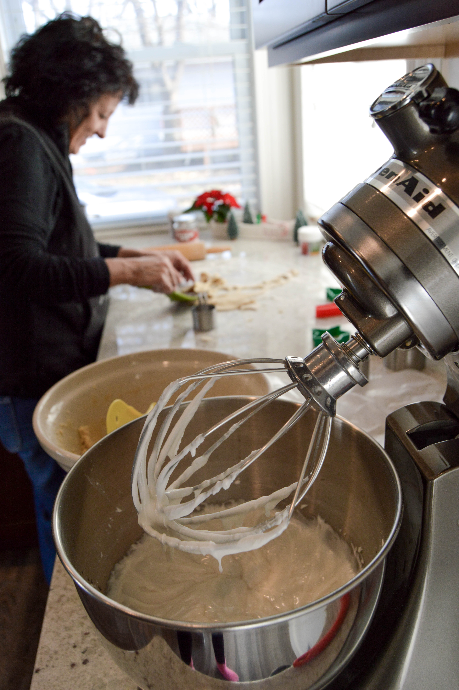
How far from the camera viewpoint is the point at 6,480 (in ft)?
5.19

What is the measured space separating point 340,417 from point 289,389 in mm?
113

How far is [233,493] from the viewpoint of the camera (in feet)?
1.98

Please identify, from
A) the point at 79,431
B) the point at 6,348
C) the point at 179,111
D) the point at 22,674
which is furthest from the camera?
the point at 179,111

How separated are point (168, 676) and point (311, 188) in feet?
6.29

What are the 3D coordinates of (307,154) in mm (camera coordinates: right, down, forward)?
(301, -735, 2012)

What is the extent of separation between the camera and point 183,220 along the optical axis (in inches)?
73.9

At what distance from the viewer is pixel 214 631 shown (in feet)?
0.92

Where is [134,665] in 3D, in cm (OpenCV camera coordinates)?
(-6, 21, 34)

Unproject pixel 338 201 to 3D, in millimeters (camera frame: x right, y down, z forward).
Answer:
(69, -92, 334)

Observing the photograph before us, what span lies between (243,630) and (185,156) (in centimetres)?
214

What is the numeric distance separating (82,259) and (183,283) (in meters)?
0.41

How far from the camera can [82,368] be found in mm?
848

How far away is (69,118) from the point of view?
1181mm

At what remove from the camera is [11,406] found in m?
1.15

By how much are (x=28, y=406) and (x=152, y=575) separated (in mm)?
747

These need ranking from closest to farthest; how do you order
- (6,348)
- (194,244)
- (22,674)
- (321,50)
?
(321,50), (6,348), (22,674), (194,244)

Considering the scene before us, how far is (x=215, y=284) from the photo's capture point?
150 centimetres

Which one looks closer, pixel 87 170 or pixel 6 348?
pixel 6 348

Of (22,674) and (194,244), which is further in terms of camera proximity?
(194,244)

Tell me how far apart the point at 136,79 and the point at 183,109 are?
0.63m

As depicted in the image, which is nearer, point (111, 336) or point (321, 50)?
point (321, 50)

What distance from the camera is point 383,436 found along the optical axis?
0.72m
